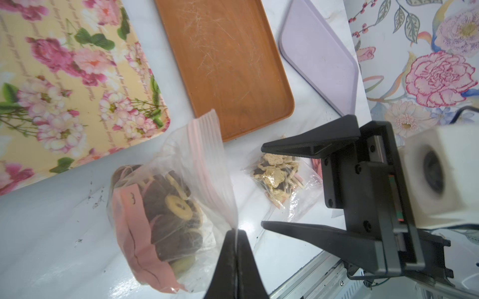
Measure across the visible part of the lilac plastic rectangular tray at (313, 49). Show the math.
Physical span ≈ 31.0 cm
Opposite edges: (287, 15), (355, 103)
Apparent span = sqrt((355 - 287)^2 + (103 - 15)^2) = 111 px
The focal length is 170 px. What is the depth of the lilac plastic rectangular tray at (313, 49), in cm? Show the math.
Distance from the camera = focal length * physical span / apparent span = 170 * 31.0 / 111 = 47.5 cm
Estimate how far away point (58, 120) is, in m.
0.173
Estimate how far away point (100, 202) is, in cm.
18.3
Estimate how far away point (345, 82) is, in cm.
50.9
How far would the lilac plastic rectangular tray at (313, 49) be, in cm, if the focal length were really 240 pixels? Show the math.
Distance from the camera = focal length * physical span / apparent span = 240 * 31.0 / 111 = 67.0 cm
